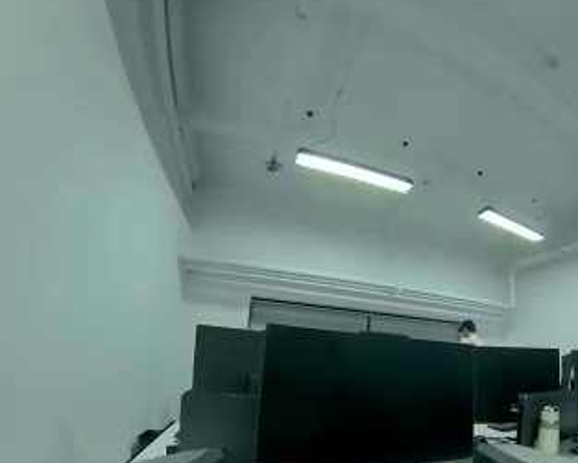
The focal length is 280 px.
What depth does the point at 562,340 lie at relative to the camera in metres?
2.654

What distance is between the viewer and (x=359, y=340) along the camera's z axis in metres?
0.563

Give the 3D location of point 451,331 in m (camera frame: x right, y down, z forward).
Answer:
(2.722, 1.607, 3.949)

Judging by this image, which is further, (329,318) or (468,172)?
(329,318)

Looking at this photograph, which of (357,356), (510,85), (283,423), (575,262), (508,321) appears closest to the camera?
(283,423)

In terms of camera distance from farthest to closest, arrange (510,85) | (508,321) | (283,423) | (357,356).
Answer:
1. (508,321)
2. (510,85)
3. (357,356)
4. (283,423)

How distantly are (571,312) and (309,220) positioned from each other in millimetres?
4263

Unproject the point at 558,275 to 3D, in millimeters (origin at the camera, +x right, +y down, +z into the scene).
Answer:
(4226, 434, 3117)

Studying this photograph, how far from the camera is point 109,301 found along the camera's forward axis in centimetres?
176.0

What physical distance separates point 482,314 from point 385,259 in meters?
2.066

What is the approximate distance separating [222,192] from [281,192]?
0.821 meters

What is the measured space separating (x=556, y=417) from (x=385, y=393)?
82.7 centimetres

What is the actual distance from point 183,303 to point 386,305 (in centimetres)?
282.2

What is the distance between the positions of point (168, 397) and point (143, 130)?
260.3 cm

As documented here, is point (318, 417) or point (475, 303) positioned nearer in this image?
point (318, 417)

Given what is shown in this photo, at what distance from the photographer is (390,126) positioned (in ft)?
9.568

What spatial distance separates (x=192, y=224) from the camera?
390.2cm

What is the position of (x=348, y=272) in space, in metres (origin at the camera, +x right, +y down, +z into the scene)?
(0.806, 0.548, 3.807)

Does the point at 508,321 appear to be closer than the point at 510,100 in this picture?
No

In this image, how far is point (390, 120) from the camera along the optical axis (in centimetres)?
286.4

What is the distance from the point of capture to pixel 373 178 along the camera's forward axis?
9.057 feet

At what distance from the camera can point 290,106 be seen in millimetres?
2974

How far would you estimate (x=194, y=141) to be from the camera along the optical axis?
11.762 ft
